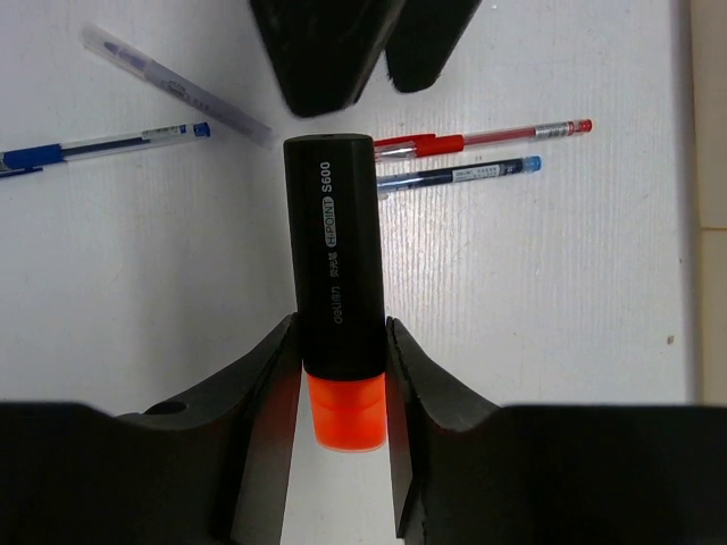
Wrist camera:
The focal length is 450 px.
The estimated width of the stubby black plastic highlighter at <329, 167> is 1.0 inches.
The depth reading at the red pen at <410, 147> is 10.7 inches.
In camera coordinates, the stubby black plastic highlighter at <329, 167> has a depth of 4.5 inches.
